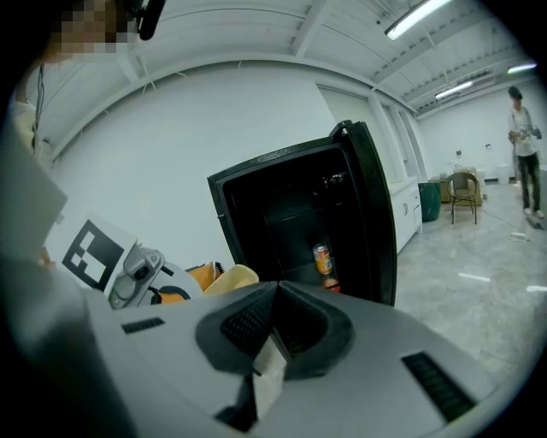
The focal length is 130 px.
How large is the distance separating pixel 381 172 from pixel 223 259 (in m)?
1.065

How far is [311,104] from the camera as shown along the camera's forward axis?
113.7 cm

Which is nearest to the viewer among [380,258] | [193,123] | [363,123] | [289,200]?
[363,123]

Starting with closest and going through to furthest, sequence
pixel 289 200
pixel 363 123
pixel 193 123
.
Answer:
pixel 363 123
pixel 289 200
pixel 193 123

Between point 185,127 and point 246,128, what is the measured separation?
1.728ft

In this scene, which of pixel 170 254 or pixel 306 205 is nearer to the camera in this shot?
pixel 306 205

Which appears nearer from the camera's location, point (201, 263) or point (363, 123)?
point (363, 123)

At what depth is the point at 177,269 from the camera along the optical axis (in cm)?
13.0

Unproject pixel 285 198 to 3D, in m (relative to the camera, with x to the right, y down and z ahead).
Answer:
(0.040, -0.090, 0.580)

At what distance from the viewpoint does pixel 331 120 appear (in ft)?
3.951

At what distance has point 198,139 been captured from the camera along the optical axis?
843 mm

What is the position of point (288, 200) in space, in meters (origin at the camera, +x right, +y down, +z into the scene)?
(0.056, -0.079, 0.581)

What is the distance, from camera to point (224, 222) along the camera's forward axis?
12.23 inches

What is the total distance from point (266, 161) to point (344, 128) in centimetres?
19.5

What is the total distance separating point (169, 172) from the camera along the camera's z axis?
81.8cm

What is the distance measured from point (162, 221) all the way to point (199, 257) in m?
0.414

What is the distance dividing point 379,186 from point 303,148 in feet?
0.607

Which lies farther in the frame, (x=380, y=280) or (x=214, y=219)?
(x=214, y=219)

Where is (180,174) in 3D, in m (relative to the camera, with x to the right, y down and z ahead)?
(-0.738, -0.332, 0.837)

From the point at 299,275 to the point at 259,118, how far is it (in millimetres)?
1226

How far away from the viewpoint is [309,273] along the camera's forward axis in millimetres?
606

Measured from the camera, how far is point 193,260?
2.962 ft

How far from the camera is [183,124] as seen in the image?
811 millimetres
